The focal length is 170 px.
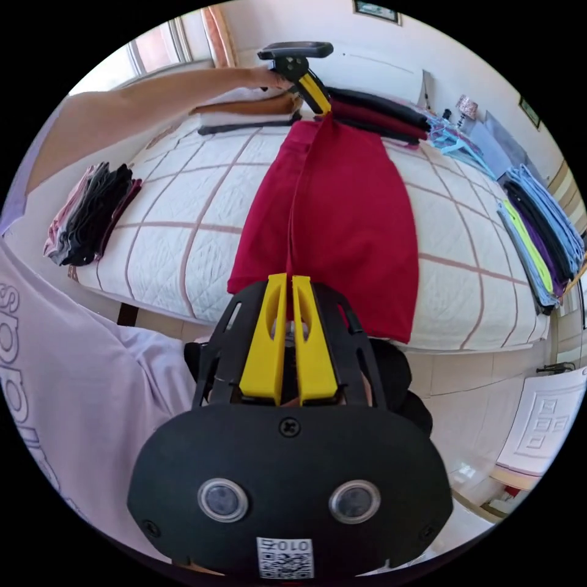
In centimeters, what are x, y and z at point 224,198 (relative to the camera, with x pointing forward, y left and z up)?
(29.8, 14.2, 20.4)

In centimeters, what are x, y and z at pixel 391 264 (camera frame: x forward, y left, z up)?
(23.4, -14.7, 5.2)

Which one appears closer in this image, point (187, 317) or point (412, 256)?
point (412, 256)

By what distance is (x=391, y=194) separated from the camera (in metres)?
0.266

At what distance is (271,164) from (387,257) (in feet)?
1.014

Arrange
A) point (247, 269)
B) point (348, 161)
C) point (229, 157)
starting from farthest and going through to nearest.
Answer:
point (229, 157)
point (348, 161)
point (247, 269)

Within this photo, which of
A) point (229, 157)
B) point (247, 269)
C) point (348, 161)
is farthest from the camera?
point (229, 157)

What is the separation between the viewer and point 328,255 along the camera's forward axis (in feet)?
0.754

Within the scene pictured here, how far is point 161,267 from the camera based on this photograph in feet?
0.915

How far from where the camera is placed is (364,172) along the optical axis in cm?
27.6

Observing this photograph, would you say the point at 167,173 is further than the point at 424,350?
Yes

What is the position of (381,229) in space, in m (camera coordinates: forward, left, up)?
(0.246, -0.142, 0.113)

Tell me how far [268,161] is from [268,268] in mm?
312

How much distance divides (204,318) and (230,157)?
1.407 ft

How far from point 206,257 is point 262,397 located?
0.274 m

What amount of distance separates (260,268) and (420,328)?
288mm

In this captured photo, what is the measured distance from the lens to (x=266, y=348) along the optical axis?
7.4cm

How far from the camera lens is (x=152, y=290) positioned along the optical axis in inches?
11.75

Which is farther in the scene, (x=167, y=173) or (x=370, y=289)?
(x=167, y=173)

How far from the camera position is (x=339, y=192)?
0.258 meters

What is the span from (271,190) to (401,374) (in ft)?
1.334

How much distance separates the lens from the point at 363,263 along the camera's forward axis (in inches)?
9.16

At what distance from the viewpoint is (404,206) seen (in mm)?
261
